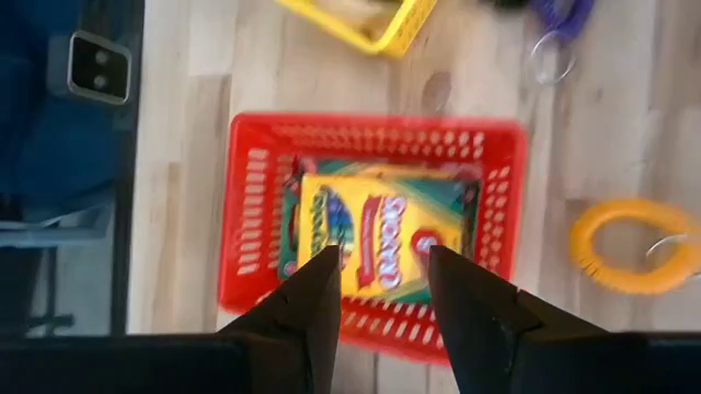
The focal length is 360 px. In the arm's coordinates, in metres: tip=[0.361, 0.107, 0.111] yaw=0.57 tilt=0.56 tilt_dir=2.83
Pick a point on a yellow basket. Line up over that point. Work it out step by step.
Yellow basket: at (392, 44)
Going straight down, the gripper lands at: (445, 238)
Offset right in the picture ~ -0.017 m
Offset up in the picture ~ 0.103 m
Picture right, in the arm's axes = (cos(yaw), sin(yaw)) = (cos(0.57), sin(0.57)) = (0.842, 0.540)
Picture up, in the arm's axes = (-sin(yaw), cos(yaw)) = (-0.540, 0.842)
Move = offset right * picture right + offset up * picture up = -0.017 * (0.842, 0.540) + 0.103 * (-0.540, 0.842) = (-0.070, 0.078) m
Target = tip + move = (0.361, 0.107) + (-0.070, 0.078) = (0.291, 0.185) m
Length of the move = sqrt((-0.070)**2 + 0.078**2) = 0.105 m
Already lined up (within 0.02 m)? 0.105 >= 0.02, so no
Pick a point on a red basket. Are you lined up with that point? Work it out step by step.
Red basket: at (388, 327)
Going straight down, the gripper lands at: (445, 238)
Offset right in the picture ~ -0.026 m
Offset up in the picture ~ -0.045 m
Picture right, in the arm's axes = (cos(yaw), sin(yaw)) = (cos(0.57), sin(0.57)) = (0.842, 0.540)
Picture up, in the arm's axes = (-sin(yaw), cos(yaw)) = (-0.540, 0.842)
Move = offset right * picture right + offset up * picture up = -0.026 * (0.842, 0.540) + (-0.045) * (-0.540, 0.842) = (0.002, -0.052) m
Target = tip + move = (0.361, 0.107) + (0.002, -0.052) = (0.363, 0.055) m
Length of the move = sqrt(0.002**2 + (-0.052)**2) = 0.052 m
Lined up (within 0.02 m)? 0.052 >= 0.02, so no
